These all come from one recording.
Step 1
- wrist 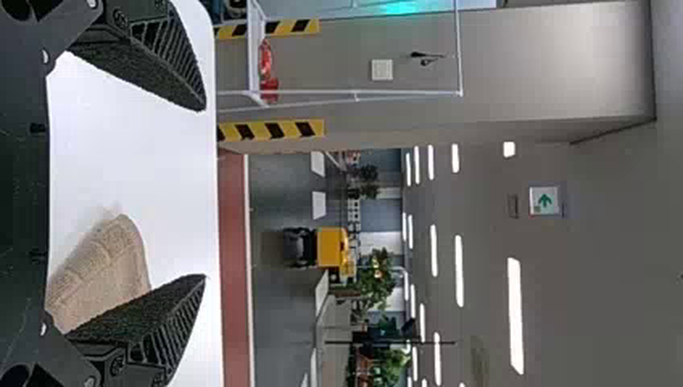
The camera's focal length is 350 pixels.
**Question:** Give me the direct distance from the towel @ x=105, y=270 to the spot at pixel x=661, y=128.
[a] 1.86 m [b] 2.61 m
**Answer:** b

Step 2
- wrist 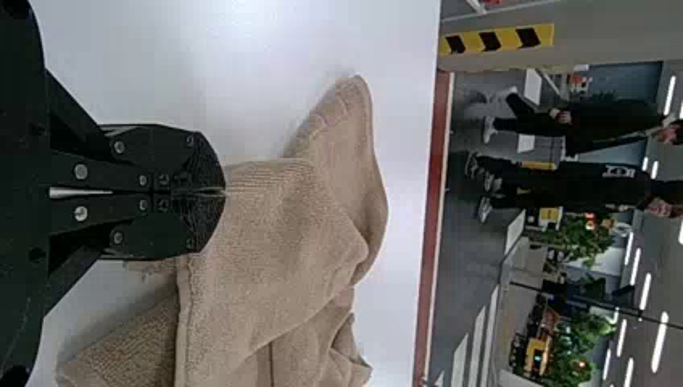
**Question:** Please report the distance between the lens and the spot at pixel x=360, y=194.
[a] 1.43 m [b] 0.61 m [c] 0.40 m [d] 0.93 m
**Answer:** c

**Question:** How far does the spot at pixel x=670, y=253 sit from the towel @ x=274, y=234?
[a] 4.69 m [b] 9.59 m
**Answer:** b

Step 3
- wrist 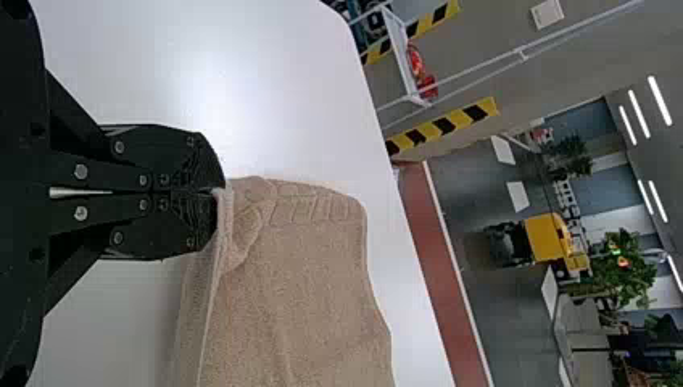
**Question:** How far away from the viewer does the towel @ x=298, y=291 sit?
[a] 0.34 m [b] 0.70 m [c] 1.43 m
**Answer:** a

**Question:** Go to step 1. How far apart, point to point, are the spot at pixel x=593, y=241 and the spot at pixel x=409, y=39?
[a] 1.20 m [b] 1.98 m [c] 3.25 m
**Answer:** b

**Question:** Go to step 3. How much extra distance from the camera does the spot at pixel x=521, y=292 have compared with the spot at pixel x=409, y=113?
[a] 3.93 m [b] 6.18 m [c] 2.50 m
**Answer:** c

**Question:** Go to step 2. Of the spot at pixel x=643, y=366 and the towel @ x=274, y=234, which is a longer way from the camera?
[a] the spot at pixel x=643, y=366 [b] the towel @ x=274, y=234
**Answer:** a

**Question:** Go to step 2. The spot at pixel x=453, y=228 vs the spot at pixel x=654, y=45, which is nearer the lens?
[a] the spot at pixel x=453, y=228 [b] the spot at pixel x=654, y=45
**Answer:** b

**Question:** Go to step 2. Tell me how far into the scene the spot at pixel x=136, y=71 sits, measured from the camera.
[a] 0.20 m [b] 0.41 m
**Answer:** a

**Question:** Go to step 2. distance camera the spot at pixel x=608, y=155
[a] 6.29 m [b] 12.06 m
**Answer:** b

